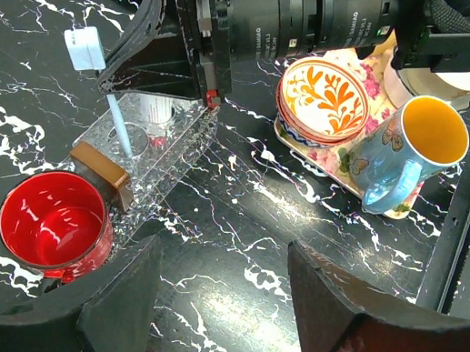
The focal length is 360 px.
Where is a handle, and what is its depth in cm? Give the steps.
Position in the image: (376, 202)
Endpoints: (364, 209), (421, 169)
Size in pixels = √((421 - 364)² + (209 - 169)²) = 70 px
Real size ≈ 8.1 cm
Distance from the camera = focal length · real size / size in pixels = 360 · 8.1 / 70 = 41.7 cm
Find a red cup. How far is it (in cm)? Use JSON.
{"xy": [54, 218], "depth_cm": 37.1}
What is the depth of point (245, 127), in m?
0.47
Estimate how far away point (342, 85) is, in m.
0.46
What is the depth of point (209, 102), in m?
0.26
